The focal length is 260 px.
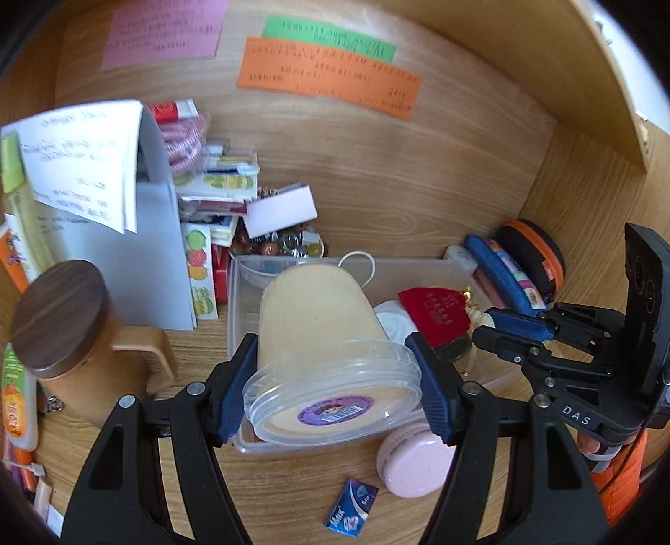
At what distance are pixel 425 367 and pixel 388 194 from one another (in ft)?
0.969

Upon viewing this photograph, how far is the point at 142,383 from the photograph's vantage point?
5.49 inches

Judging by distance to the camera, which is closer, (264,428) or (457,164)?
(264,428)

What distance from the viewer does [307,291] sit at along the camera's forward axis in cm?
10.2

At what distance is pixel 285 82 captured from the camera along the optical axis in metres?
0.216

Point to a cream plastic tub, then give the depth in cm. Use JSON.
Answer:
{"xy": [318, 336], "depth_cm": 8.4}

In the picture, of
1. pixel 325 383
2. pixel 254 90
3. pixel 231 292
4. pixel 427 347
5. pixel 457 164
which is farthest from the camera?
pixel 457 164

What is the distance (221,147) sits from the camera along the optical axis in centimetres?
20.3

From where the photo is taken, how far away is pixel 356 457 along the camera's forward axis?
17.2 cm

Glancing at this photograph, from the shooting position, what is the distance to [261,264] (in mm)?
229

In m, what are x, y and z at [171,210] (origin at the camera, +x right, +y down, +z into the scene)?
(-0.115, -0.043, 0.152)

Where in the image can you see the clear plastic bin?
(423, 265)

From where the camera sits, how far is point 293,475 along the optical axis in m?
0.150

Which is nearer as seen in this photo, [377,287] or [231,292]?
[231,292]

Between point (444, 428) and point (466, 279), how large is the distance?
9.77 inches

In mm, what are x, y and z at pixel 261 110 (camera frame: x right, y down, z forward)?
(-80, -173, 231)

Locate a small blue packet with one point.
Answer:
(351, 507)

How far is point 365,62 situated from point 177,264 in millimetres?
282

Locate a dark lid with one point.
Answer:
(63,336)

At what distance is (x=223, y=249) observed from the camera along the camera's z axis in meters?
0.234

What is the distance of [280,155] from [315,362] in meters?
0.262
